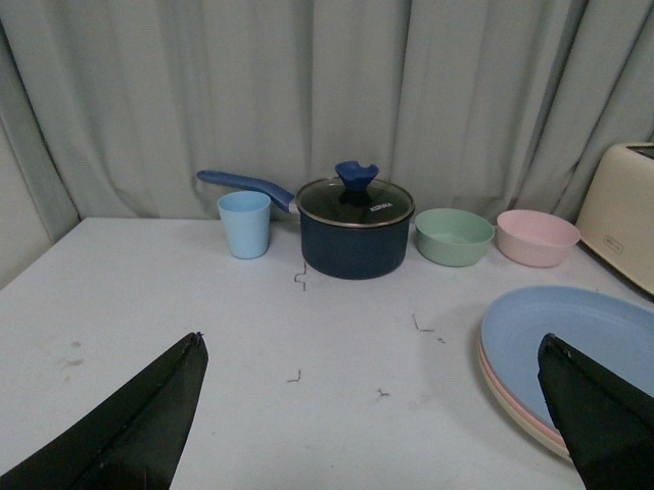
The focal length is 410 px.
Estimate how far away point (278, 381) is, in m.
0.42
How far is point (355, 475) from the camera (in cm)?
33.3
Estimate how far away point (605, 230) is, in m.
0.61
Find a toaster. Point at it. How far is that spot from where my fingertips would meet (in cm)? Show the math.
Where the fingertips would meet: at (362, 336), depth ≈ 10.2 cm
Toaster: at (616, 214), depth ≈ 58.6 cm
Ahead = object depth − fingertip depth = 58.6 − 10.2 = 48.4 cm
Right of the fingertips ≈ 41.2 cm
Down from the fingertips ≈ -7.4 cm
Straight-line distance = √(ahead² + right² + down²) = √(48.4² + 41.2² + (-7.4)²) = 64.0 cm
